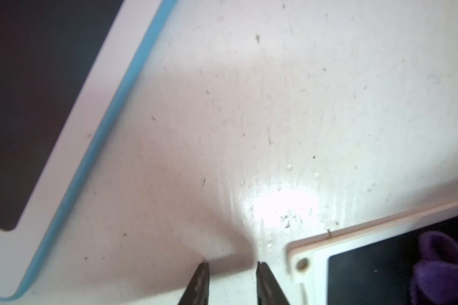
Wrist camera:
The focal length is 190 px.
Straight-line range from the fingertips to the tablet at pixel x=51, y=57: 10.7 centimeters.
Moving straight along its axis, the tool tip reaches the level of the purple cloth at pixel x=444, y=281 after 0.5 centimeters.
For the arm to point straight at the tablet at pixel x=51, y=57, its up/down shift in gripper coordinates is 9.0 centimeters up.
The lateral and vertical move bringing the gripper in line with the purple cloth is 11.9 centimeters to the right and 1.4 centimeters down.
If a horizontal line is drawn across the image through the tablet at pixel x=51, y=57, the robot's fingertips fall below it.
